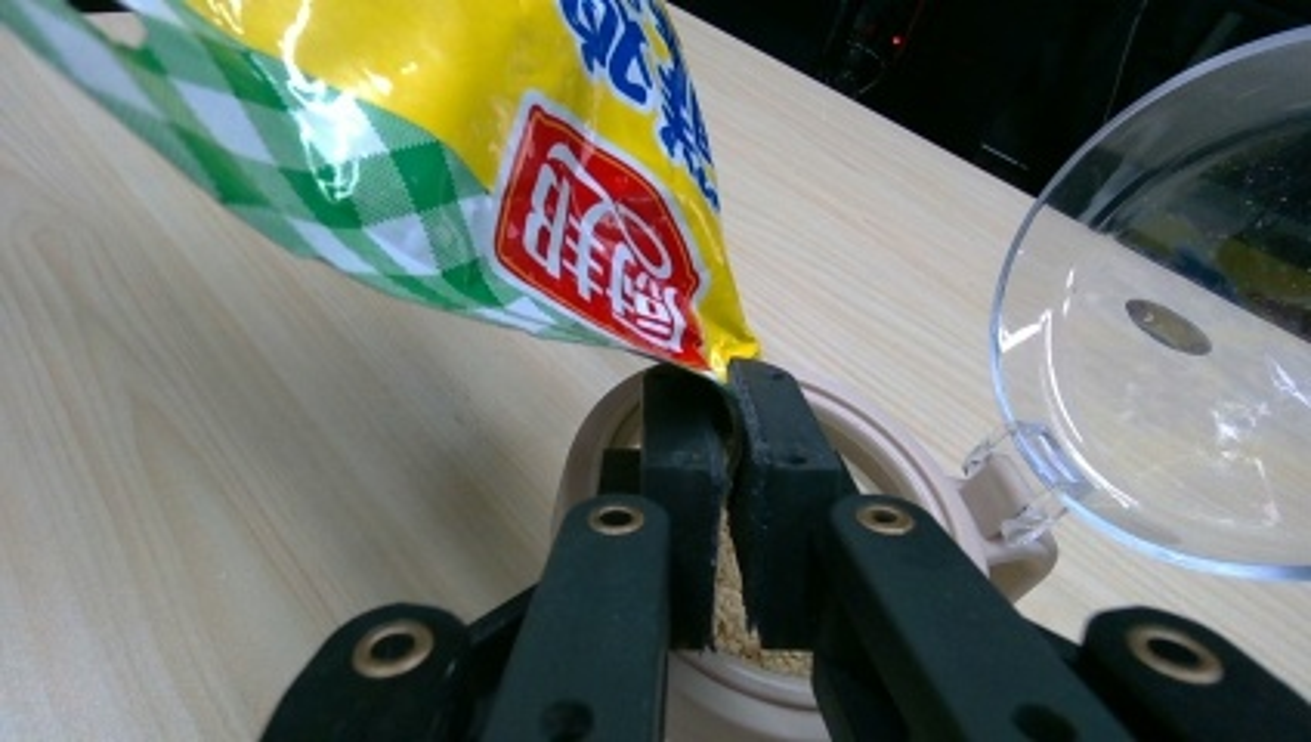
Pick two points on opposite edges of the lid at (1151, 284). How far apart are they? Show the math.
Physical span ≈ 7.5 cm
Edges: (1151, 94), (1151, 551)
Span in pixels = 551 - 94 = 457 px
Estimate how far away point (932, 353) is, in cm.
32.5
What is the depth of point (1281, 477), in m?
0.103
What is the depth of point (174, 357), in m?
0.230
